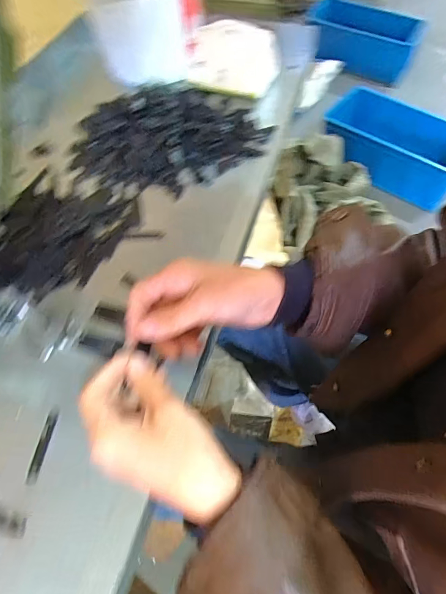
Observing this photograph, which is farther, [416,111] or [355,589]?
[416,111]

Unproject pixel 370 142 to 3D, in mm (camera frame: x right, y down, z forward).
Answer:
(607, -631, 1453)

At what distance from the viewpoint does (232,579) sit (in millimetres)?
186

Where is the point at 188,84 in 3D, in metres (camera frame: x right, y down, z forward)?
(-0.051, -0.332, 0.583)

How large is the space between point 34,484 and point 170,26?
59.8cm

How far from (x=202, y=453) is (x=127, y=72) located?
2.029ft

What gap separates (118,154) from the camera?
49.5cm

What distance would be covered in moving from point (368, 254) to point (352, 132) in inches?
56.02

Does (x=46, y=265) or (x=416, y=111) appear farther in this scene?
(x=416, y=111)

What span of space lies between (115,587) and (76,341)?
204mm

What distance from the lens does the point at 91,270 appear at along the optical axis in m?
0.415

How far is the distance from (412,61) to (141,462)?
96.77 inches

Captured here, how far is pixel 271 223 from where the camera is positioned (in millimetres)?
1385

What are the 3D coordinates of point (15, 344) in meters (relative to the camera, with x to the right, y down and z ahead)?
(-0.196, 0.045, 0.371)

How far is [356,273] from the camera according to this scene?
27.7 centimetres

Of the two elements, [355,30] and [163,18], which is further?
[355,30]

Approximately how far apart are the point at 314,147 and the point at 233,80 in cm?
87.5

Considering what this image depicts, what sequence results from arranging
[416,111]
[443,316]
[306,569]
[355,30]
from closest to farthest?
[306,569] < [443,316] < [416,111] < [355,30]

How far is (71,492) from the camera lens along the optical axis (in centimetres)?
30.2

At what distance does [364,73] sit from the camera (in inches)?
78.12

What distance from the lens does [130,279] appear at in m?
0.403

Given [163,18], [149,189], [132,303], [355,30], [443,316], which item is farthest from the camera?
[355,30]

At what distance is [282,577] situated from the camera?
186 mm
